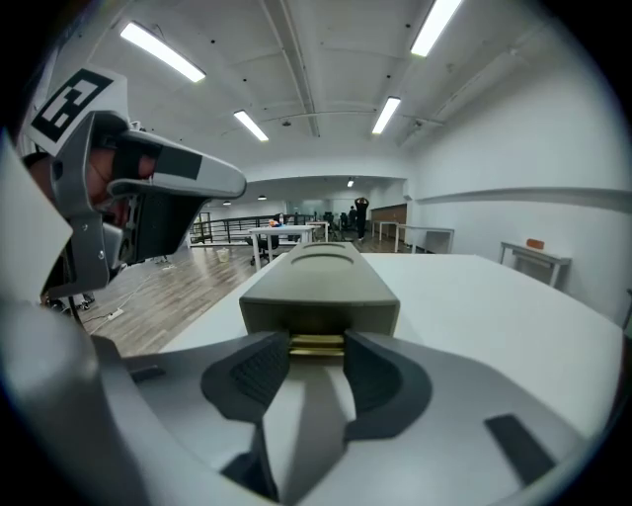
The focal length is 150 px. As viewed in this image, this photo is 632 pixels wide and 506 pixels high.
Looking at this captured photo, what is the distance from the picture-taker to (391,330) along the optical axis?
0.305ft

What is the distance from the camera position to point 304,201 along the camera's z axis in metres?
5.597

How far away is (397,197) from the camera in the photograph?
4.650 meters

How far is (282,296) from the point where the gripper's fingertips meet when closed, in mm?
31

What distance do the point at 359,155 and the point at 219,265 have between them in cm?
451.5

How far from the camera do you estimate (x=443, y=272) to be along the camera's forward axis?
1.014 feet

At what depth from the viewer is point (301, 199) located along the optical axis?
18.006ft

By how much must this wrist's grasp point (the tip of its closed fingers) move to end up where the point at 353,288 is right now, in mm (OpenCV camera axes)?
(34, -29, 3)

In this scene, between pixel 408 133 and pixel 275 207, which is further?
pixel 275 207

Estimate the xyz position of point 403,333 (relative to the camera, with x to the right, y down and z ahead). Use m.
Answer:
(0.098, 0.088, 0.146)

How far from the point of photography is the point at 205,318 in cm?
16.3

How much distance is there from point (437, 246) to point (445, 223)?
1.911 ft

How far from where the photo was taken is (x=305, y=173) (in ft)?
13.121

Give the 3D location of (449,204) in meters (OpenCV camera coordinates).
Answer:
(2.768, -1.095, 2.422)

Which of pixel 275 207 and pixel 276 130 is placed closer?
pixel 276 130

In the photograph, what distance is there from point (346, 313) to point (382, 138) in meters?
5.104

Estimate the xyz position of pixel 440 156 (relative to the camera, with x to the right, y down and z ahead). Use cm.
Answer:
(264.0, -213.6, 228.8)

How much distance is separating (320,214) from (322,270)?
582.9 centimetres

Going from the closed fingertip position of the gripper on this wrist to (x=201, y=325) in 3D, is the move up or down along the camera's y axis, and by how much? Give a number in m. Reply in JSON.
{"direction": "down", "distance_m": 0.034}

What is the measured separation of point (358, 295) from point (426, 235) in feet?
14.446

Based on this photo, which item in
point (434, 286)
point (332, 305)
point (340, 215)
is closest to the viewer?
point (332, 305)

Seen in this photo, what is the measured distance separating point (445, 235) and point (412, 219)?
1287 mm

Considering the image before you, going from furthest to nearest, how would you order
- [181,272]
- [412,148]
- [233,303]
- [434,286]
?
[412,148]
[181,272]
[434,286]
[233,303]

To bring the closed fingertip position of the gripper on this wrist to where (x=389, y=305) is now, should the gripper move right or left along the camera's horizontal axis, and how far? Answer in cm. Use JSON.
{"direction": "right", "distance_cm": 5.3}

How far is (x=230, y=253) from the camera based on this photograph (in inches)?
144.65

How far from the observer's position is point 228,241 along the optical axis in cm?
468.4

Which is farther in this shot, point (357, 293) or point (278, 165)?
point (278, 165)
